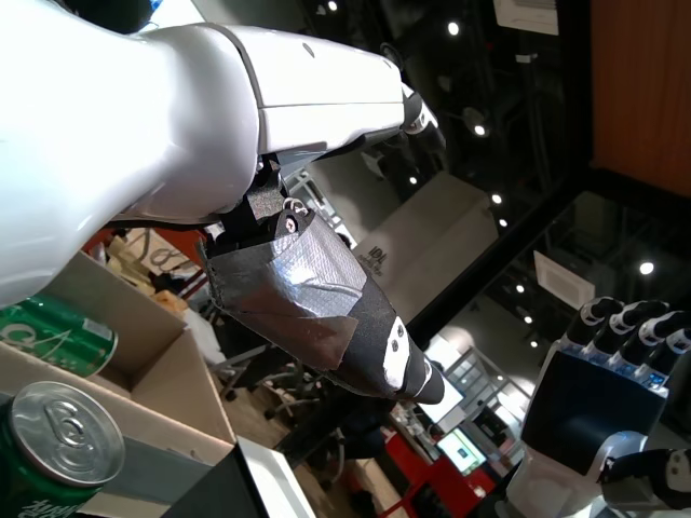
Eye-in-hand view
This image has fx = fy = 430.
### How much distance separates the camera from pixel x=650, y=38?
~0.519 metres

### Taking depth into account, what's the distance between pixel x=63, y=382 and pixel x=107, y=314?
~0.211 metres

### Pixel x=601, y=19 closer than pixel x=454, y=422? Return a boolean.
True

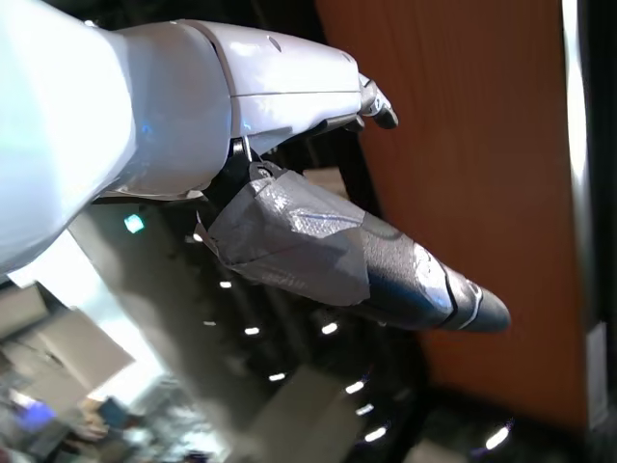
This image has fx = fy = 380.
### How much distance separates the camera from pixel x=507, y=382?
~0.612 metres

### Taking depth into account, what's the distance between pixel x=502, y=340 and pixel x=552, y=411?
~0.142 metres

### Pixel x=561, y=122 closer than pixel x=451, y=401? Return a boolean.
True

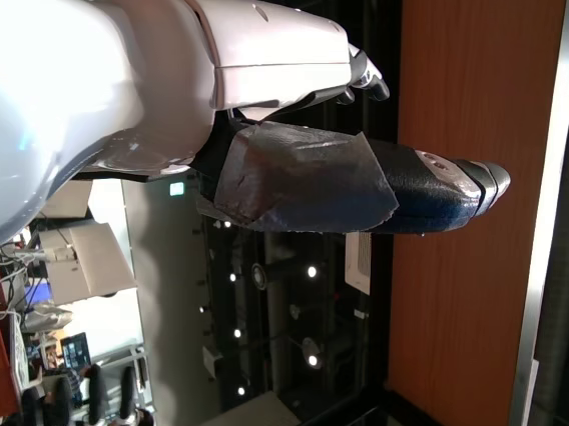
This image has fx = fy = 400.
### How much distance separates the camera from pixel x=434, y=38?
~0.573 metres

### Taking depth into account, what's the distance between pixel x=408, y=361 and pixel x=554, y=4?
~0.626 metres

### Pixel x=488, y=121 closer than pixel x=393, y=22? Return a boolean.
True

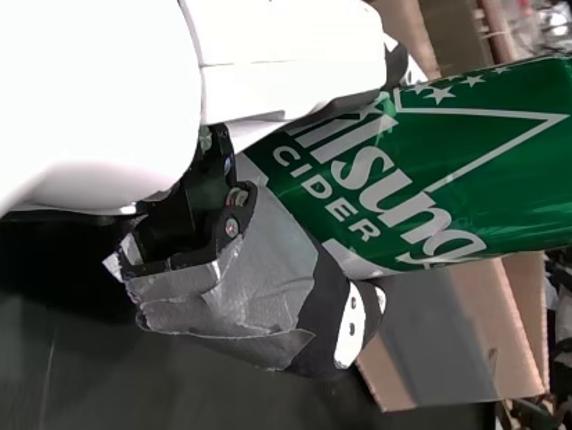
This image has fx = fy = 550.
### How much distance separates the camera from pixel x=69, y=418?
~0.156 metres

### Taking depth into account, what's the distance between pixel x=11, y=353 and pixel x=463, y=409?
~0.408 metres

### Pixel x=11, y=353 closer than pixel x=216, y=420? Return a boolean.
True

